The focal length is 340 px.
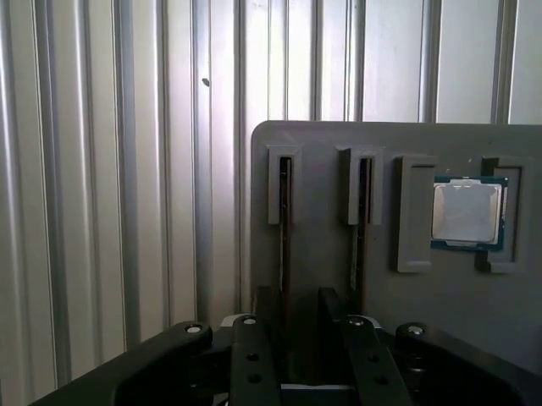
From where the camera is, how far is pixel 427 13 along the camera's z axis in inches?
6.68

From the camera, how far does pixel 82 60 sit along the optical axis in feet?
0.56

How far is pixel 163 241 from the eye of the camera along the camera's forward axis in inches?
7.13

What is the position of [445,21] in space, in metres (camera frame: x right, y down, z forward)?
(0.090, -0.096, 0.170)

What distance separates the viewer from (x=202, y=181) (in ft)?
0.58

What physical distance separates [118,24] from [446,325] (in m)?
0.23

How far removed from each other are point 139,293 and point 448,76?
0.664 ft

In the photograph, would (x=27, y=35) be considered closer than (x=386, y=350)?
No

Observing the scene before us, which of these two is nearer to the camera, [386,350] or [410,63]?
[386,350]

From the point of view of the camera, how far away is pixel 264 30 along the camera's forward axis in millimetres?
170

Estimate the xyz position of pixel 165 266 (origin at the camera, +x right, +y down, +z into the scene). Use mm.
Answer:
(-58, 33, 182)

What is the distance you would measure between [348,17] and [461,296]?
157mm

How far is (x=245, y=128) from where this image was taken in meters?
0.17

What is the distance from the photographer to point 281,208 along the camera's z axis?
161mm

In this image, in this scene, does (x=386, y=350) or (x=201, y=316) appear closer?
(x=386, y=350)

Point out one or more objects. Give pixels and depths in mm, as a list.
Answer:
- ribbed metal counter (128, 169): 177 mm
- grey holder block (322, 144): 166 mm
- square processor chip (465, 212): 164 mm
- ram (284, 222): 165 mm

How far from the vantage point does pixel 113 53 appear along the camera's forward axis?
0.17 meters
